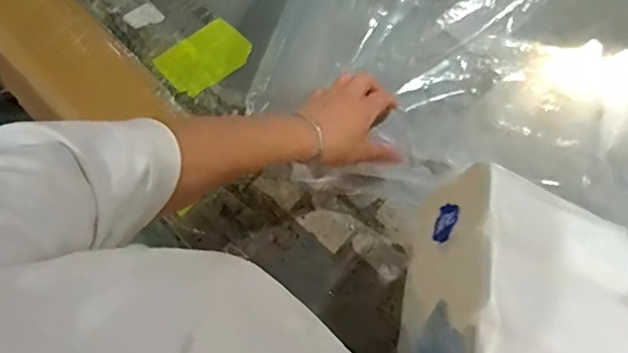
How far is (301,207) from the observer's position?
22.44 inches

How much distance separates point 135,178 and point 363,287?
0.297 meters

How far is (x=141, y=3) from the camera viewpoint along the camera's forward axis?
25.16 inches

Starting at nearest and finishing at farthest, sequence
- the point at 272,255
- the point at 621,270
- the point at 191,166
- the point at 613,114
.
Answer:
the point at 191,166
the point at 621,270
the point at 272,255
the point at 613,114

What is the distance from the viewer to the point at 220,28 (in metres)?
0.635

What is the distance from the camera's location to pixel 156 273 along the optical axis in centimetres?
26.5

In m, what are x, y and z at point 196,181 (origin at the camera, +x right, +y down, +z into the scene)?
(-0.086, 0.003, 0.380)

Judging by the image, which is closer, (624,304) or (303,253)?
(624,304)

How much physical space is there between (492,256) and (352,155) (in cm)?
19.2

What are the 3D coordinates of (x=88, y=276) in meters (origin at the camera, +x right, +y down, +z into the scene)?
(-0.104, 0.046, 0.242)

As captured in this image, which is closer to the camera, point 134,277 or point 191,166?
point 134,277

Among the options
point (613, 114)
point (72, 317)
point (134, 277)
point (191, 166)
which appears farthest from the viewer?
point (613, 114)

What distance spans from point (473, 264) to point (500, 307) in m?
0.033

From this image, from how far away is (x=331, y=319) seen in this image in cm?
54.5

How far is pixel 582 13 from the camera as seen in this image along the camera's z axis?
694 millimetres

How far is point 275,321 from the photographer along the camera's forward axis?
29.6 cm

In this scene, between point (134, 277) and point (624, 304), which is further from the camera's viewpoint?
point (624, 304)

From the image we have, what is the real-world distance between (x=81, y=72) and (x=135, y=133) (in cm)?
35.4

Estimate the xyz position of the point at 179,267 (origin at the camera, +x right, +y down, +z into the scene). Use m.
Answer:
(-0.071, 0.047, 0.276)

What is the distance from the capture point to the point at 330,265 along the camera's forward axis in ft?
1.818

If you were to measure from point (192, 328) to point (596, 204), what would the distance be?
0.497 meters

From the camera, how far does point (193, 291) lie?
0.849 feet

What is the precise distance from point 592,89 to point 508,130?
11.4cm
